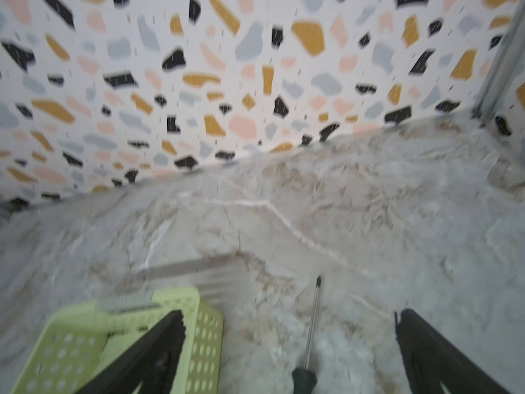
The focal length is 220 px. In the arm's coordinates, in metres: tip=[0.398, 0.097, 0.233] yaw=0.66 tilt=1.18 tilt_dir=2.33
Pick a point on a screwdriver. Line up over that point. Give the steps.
Screwdriver: pixel (304, 378)
Spot straight below the gripper: (333, 365)
Gap right in the image ≈ -0.031 m
Gap up in the image ≈ -0.012 m
Image right, in the arm's axes = (cos(yaw), sin(yaw)) = (cos(0.66), sin(0.66)) = (0.790, 0.613)
Image up, in the arm's axes = (-sin(yaw), cos(yaw)) = (-0.613, 0.790)
Move = gap right × image right + gap up × image up = -0.031 × (0.790, 0.613) + (-0.012) × (-0.613, 0.790) = (-0.017, -0.028) m
Target = tip + move = (0.398, 0.097) + (-0.017, -0.028) = (0.381, 0.069) m
Distance to move = √((-0.017)² + (-0.028)²) = 0.033 m
Lined up before the move (within 0.02 m)? 0.033 ≥ 0.02, so no
